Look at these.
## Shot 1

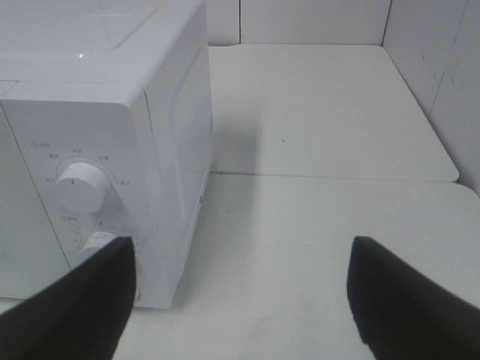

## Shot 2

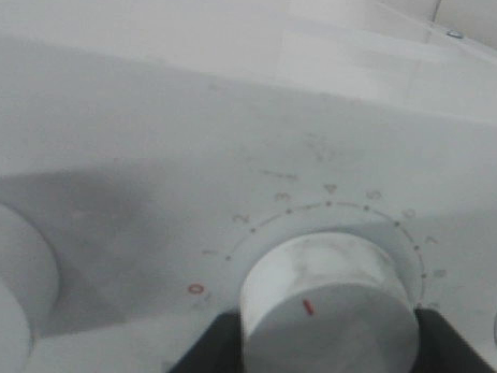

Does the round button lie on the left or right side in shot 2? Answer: right
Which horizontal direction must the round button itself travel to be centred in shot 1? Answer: right
